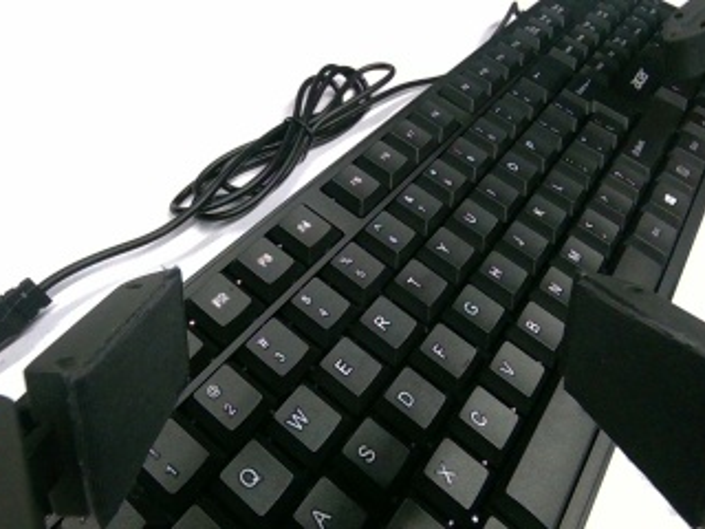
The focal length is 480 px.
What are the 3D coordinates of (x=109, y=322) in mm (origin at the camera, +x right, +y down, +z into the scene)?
(-38, 9, 73)

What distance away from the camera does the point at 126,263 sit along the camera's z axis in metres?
0.165

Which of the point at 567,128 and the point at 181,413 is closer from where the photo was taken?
the point at 181,413

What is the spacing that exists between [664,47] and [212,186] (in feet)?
0.629

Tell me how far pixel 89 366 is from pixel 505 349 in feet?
0.391

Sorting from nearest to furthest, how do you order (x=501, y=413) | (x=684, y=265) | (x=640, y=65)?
(x=501, y=413) → (x=684, y=265) → (x=640, y=65)

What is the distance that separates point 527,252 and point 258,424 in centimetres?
10.9

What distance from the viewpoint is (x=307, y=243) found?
0.155 meters

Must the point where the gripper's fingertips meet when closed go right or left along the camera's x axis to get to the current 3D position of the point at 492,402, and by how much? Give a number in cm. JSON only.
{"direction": "right", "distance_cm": 3.5}

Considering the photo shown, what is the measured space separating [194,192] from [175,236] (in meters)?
0.020

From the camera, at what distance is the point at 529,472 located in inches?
5.10

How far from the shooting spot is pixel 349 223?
16.8cm

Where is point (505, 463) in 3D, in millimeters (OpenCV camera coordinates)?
(42, 55, 133)

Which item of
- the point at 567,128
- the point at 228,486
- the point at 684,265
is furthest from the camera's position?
the point at 567,128

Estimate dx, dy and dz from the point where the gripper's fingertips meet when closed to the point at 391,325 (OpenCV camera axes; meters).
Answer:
(0.007, 0.011, 0.031)

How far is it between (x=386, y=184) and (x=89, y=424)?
139 millimetres

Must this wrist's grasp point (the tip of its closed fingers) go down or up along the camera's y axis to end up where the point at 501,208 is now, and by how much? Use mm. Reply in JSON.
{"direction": "up", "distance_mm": 29}

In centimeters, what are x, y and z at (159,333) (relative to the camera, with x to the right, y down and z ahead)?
(-3.4, 1.2, 8.3)

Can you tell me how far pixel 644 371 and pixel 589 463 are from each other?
7.7cm

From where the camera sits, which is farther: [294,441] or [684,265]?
[684,265]

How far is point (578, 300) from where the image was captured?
0.286 ft

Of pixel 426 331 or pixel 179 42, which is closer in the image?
pixel 426 331

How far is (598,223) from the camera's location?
7.39 inches

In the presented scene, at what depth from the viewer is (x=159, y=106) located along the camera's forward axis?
0.213m

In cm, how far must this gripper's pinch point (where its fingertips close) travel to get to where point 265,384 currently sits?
4.3

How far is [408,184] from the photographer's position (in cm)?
18.1

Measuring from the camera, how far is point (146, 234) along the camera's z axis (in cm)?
16.0
